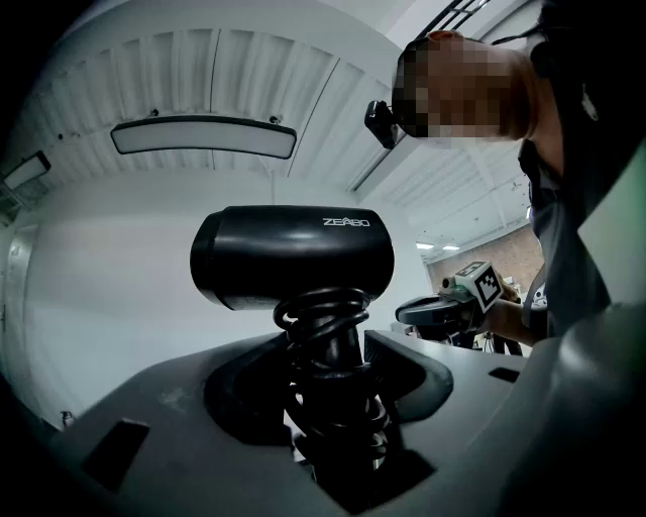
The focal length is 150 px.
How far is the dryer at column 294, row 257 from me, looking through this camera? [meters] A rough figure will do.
0.09 meters.
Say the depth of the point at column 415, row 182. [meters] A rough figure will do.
1.50 meters.
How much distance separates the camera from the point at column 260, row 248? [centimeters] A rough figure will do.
9 centimeters.
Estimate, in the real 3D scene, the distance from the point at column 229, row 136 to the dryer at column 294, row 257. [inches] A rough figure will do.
38 inches.
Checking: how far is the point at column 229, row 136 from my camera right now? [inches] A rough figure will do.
24 inches.
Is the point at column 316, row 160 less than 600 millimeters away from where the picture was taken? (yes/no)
No.
